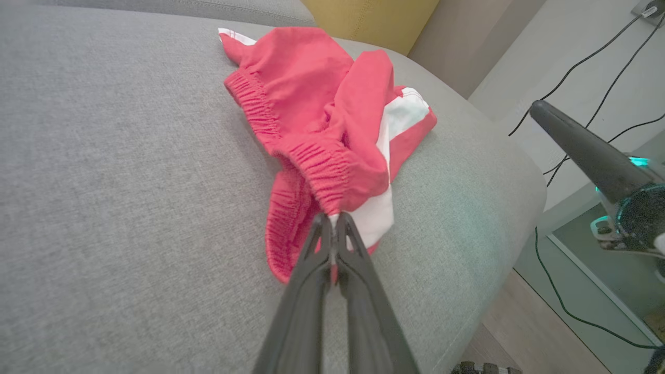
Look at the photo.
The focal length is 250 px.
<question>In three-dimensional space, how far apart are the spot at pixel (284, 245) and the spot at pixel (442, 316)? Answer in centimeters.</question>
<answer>Approx. 14.1 centimeters.</answer>
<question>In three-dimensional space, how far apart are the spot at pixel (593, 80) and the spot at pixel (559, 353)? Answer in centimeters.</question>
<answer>Approx. 81.7 centimeters.</answer>
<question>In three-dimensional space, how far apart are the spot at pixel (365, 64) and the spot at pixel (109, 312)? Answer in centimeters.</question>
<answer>Approx. 25.7 centimeters.</answer>
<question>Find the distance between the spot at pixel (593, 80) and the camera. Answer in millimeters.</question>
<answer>Approx. 739 millimeters.</answer>
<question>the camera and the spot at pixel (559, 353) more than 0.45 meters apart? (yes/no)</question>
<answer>Yes.</answer>
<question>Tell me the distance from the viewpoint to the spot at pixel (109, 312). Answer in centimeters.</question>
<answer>Approx. 10.4 centimeters.</answer>
